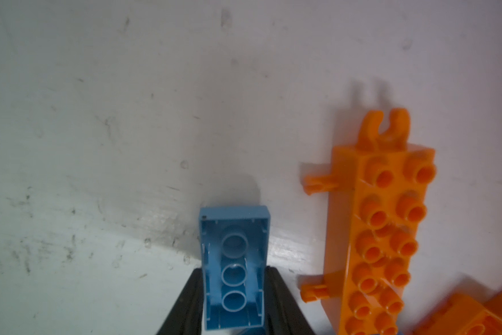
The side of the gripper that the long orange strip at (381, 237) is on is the right.
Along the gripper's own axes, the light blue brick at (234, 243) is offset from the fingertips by zero centimetres left, two centimetres up and zero centimetres forward.
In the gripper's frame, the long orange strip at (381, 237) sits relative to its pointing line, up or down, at two centimetres up.
